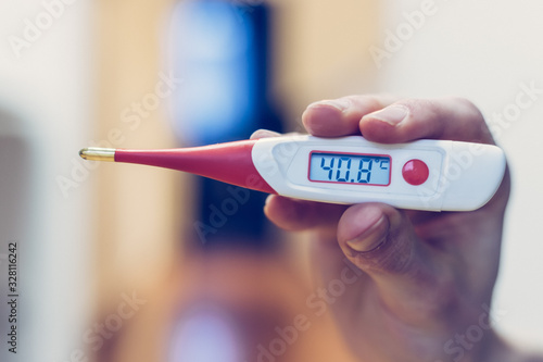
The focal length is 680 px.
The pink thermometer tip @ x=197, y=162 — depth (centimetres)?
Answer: about 20.3 centimetres
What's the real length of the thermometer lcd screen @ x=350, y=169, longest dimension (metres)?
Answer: about 0.023 metres
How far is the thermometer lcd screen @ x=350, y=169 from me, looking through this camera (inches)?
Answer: about 7.7 inches
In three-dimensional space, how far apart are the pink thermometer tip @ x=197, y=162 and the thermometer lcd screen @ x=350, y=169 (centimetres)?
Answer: about 4.6 centimetres
